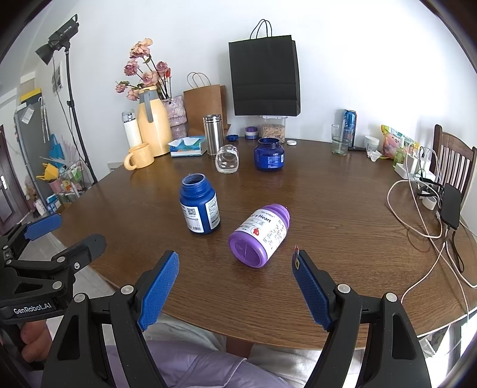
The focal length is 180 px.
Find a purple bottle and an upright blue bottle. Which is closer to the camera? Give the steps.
Purple bottle: pixel (260, 234), depth ~ 23.2 cm
Upright blue bottle: pixel (199, 204), depth ~ 28.6 cm
Comparison: 23.2 < 28.6
Closer to the camera: purple bottle
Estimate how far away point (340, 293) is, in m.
0.066
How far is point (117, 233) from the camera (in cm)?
34.0
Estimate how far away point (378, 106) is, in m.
0.529
